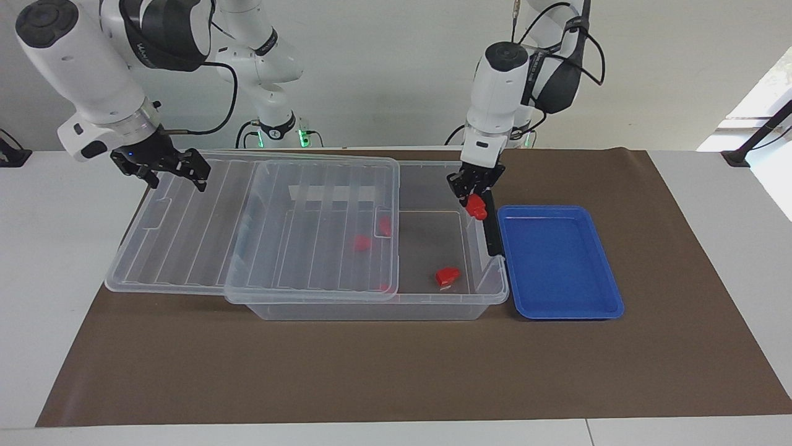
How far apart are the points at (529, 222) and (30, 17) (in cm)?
105.0
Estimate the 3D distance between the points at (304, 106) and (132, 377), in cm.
136.5
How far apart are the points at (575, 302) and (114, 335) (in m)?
1.099
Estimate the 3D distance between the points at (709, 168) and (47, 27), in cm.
163.4
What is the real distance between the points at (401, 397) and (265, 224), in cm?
47.9
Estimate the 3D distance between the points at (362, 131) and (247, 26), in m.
1.029
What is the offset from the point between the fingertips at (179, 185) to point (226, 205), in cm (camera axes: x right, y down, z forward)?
2.7, 3.1, 14.6
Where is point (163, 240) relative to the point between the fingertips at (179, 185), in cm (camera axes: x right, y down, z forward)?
-8.0, 11.0, 8.0
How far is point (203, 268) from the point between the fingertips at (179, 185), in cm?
17.3
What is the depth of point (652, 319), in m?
0.926
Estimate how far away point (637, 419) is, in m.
0.797
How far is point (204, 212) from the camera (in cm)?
86.5
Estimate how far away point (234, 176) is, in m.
0.930
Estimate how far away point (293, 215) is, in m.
0.865
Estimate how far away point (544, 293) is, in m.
0.954
